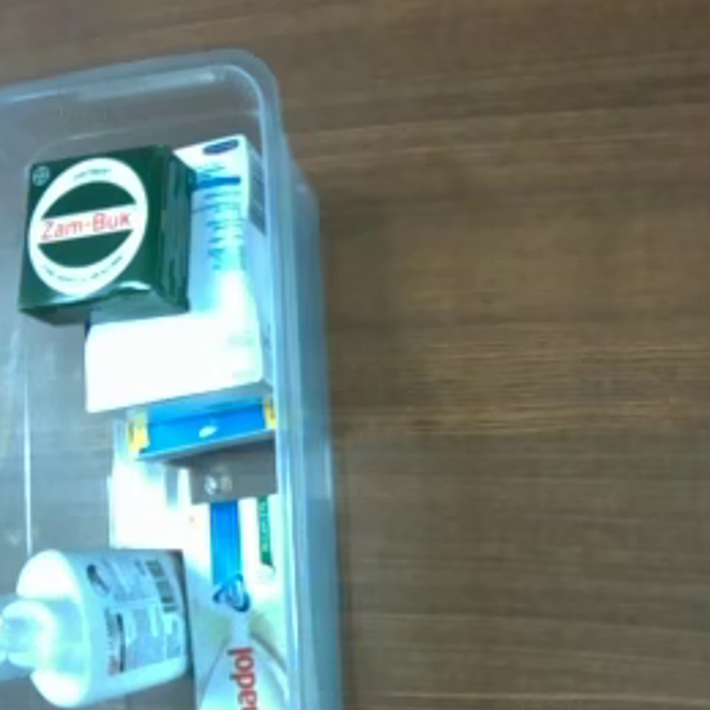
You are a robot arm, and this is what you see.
- Looking at the picture, what's the actual width of the green Zam-Buk box at (113,197), in millimeters? Format: JSON
- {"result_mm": 66}
